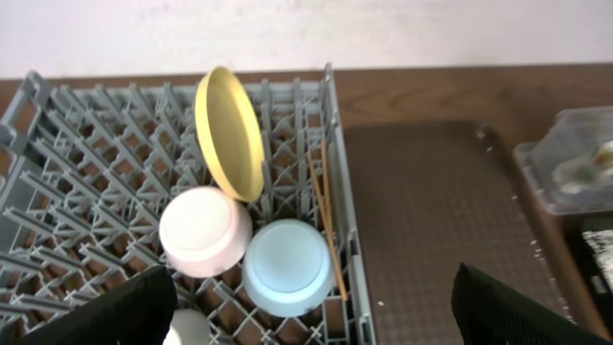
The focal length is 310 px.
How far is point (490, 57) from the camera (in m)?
0.66
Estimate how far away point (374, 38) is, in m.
0.60
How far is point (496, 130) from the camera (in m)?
0.59
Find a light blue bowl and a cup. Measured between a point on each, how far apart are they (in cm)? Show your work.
Light blue bowl: at (288, 278), depth ≈ 34.9 cm
Cup: at (205, 221), depth ≈ 38.2 cm
Gap in the image plane ≈ 12.0 cm
Depth gap = 38.2 - 34.9 = 3.3 cm
Total distance = √(gap in the image plane² + depth gap²) = √(12.0² + 3.3²) = 12.4 cm
